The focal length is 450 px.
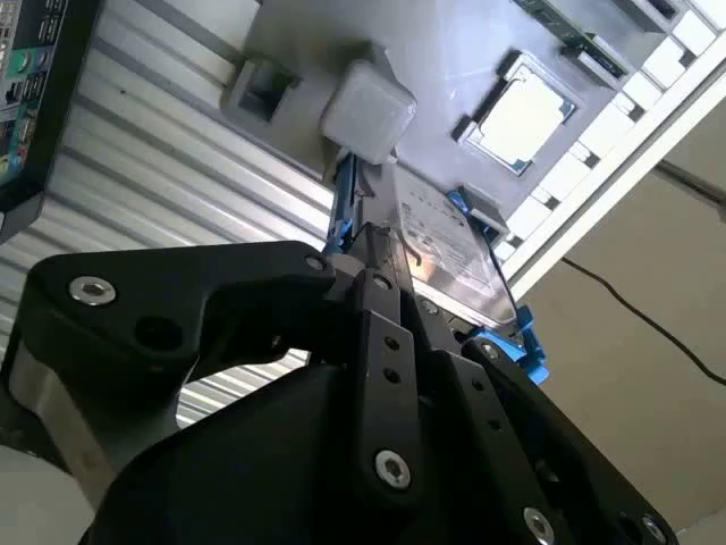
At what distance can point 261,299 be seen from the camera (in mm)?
98

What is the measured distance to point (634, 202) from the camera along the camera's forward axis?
47.52 inches

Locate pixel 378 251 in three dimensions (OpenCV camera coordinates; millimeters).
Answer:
(6, -6, 153)

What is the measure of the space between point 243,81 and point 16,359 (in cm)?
22.2

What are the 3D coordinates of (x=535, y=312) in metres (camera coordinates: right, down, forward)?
(0.550, 0.133, 1.408)

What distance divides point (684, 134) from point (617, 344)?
1.389 metres

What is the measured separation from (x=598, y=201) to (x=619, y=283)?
46.89 inches

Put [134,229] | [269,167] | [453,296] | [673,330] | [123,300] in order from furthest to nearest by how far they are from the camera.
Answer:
[673,330] > [134,229] > [269,167] > [453,296] > [123,300]

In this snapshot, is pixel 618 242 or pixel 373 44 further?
pixel 618 242

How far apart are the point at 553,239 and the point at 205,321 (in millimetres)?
324

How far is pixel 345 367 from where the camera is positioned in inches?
3.72

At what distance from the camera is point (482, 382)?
0.098m

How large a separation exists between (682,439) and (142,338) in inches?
89.84

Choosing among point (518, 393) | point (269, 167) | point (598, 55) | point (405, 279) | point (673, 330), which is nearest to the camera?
point (518, 393)

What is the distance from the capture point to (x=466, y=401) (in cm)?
8.8

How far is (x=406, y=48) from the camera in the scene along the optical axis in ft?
0.893

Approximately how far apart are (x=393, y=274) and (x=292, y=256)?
0.041m

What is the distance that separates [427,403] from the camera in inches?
3.81

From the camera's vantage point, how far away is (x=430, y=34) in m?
0.268

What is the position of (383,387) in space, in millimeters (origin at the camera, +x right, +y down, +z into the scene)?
(4, 21, 81)

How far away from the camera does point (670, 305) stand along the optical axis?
4.620ft

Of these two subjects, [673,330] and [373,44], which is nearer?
[373,44]
